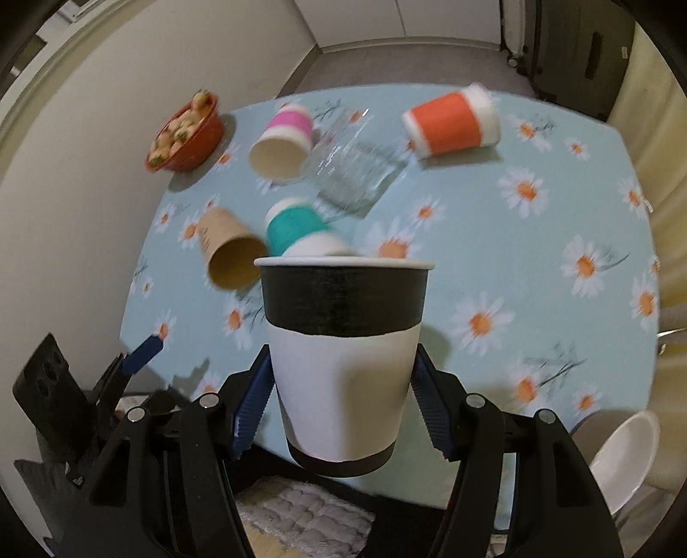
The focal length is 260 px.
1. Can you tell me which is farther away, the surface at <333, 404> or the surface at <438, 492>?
the surface at <438, 492>
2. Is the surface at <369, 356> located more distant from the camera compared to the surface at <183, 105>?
no
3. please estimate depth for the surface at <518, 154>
22.1 cm
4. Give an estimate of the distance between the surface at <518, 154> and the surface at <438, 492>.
35.8 cm
